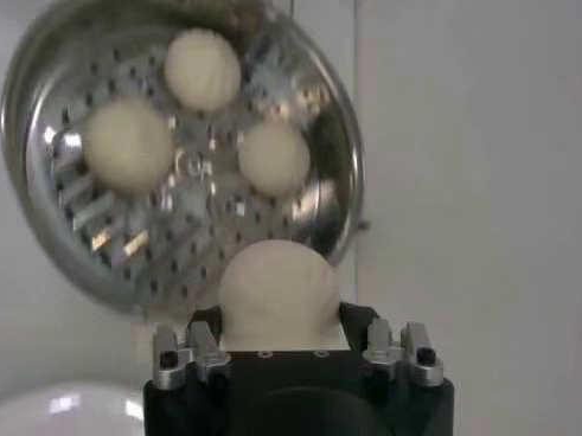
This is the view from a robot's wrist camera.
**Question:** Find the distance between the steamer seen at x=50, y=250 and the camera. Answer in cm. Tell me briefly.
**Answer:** The camera sees the steamer seen at x=50, y=250 at a depth of 28.6 centimetres.

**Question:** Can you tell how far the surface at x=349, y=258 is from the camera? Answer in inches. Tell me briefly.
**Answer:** The distance between the lens and the surface at x=349, y=258 is 24.4 inches.

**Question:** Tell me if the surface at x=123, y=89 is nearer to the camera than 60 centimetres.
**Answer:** yes

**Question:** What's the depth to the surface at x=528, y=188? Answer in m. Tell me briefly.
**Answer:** The distance between the lens and the surface at x=528, y=188 is 0.434 metres.

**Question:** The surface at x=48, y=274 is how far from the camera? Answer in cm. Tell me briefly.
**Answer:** In this image, the depth of the surface at x=48, y=274 is roughly 41.8 centimetres.

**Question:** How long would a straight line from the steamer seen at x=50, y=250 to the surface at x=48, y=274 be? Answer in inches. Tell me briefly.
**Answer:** Going straight from the steamer seen at x=50, y=250 to the surface at x=48, y=274 covers 6.4 inches.

